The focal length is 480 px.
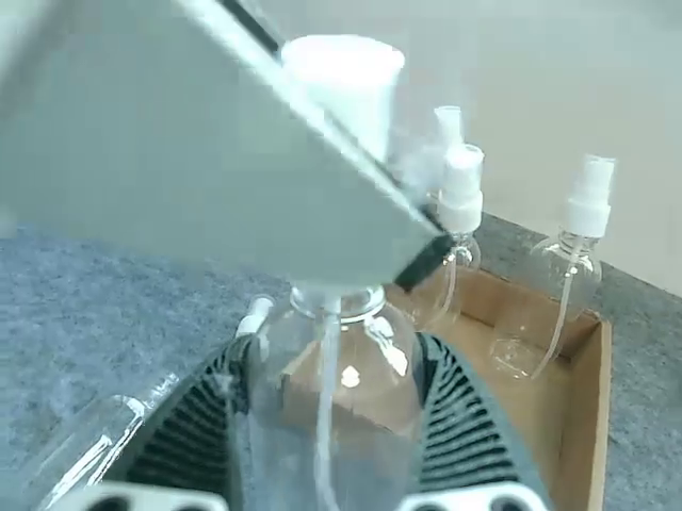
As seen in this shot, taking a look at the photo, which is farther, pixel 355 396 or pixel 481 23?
pixel 481 23

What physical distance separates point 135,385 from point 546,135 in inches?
14.98

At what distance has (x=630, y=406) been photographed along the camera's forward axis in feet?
1.014

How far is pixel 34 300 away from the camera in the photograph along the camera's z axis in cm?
29.7

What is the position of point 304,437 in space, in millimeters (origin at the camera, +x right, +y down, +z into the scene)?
(-11, 41, 108)

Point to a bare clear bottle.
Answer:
(75, 452)

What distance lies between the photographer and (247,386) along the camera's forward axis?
0.355 ft

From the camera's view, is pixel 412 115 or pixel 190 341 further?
pixel 412 115

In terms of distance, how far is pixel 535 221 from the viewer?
1.535 ft

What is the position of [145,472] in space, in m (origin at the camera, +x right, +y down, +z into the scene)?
(-0.032, 0.033, 0.075)

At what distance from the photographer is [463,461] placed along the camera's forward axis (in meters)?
0.083

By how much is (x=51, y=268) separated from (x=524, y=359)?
0.324 m

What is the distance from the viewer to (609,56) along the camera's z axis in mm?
380

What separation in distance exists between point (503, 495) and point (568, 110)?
0.409 m

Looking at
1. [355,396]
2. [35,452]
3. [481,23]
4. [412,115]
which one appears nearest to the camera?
[355,396]

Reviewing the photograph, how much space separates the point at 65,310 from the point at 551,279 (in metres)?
0.292

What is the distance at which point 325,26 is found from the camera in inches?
19.90

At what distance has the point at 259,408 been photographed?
10.7cm
